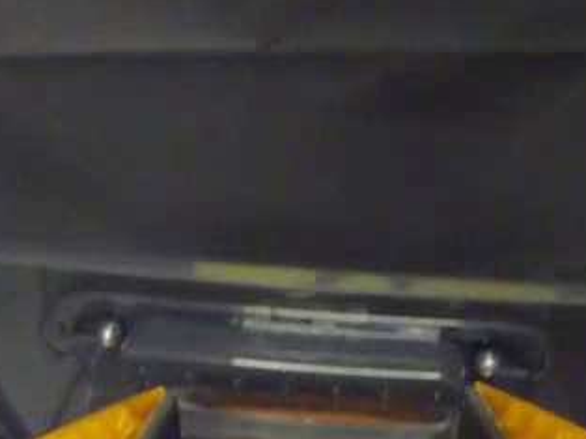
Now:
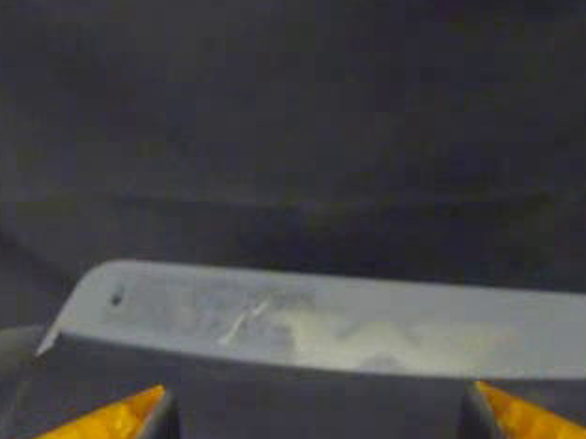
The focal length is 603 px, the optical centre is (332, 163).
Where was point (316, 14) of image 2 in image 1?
[279, 120]
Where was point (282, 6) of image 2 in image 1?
[244, 113]
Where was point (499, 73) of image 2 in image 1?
[466, 174]
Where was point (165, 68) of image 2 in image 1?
[129, 168]
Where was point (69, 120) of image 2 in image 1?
[39, 212]
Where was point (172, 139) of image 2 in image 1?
[140, 233]
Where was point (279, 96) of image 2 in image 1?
[244, 196]
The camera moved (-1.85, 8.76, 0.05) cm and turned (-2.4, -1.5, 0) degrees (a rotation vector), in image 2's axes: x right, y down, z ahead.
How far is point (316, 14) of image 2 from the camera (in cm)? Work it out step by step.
Match in image 1: (279, 120)
Lens distortion: too large to triangulate
Depth ≈ 52.1 cm
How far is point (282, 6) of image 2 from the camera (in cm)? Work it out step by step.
Match in image 1: (244, 113)
Lens distortion: too large to triangulate
Depth ≈ 51.6 cm
